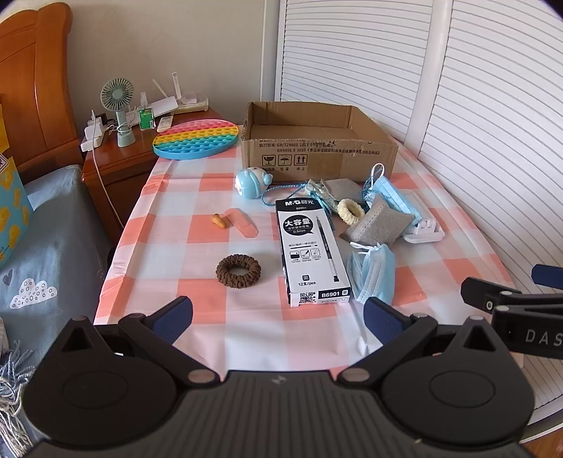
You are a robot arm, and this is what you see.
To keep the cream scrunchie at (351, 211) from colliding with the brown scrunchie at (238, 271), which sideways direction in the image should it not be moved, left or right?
left

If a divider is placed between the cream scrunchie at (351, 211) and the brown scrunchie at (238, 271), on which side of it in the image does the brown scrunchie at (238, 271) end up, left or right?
left

